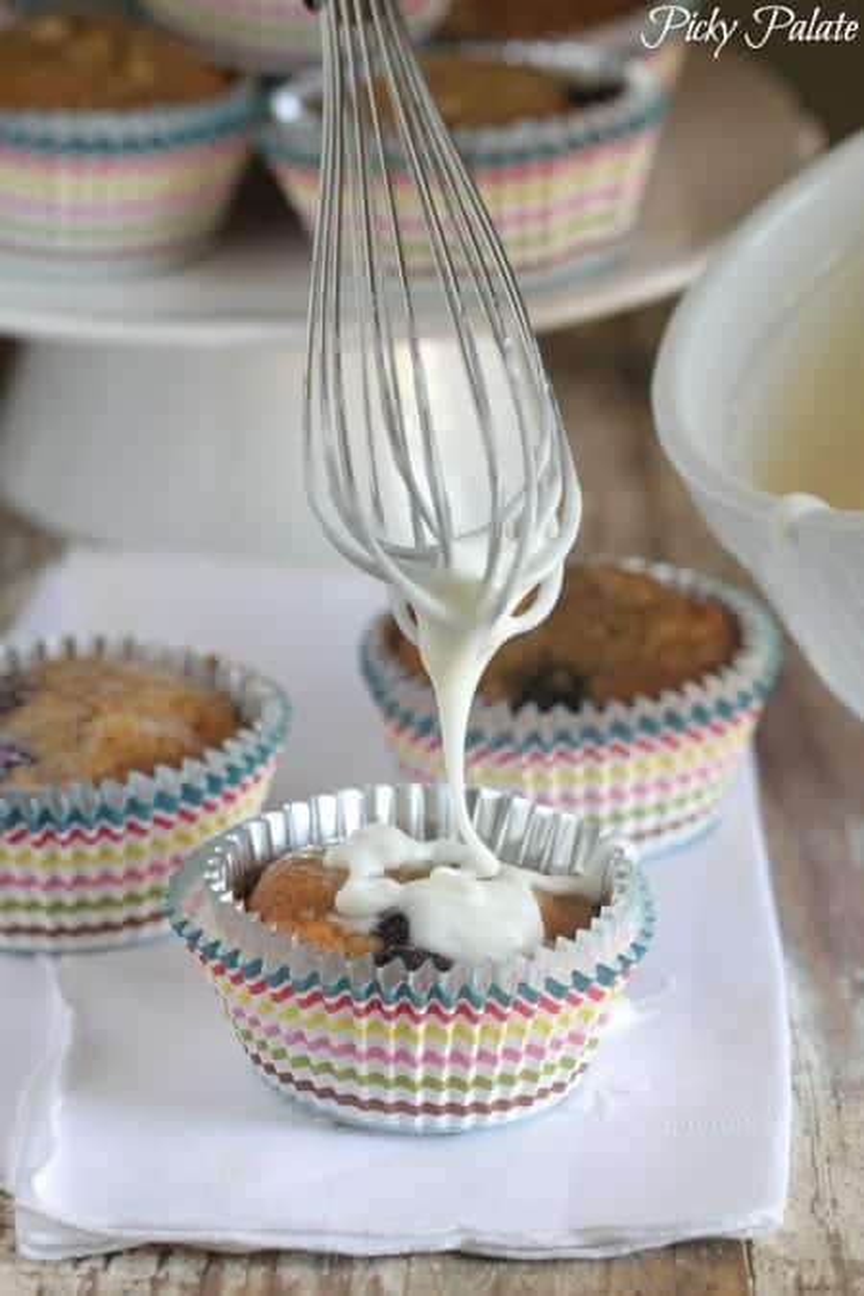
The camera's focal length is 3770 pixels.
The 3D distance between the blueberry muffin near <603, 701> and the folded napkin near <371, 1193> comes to 13 cm.
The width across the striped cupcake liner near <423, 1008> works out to 6 cm.
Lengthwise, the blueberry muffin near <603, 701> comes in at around 7 cm.
